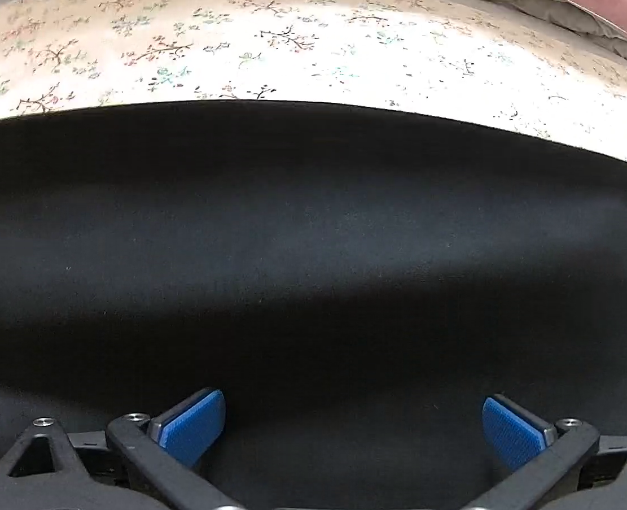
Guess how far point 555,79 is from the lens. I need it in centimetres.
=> approx. 38.8 cm
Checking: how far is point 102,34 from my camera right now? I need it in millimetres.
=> approx. 316 mm
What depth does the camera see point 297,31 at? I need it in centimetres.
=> approx. 33.7 cm
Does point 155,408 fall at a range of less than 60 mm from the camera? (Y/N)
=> N
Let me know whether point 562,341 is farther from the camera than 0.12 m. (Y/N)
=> Y
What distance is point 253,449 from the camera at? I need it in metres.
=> approx. 0.125 m
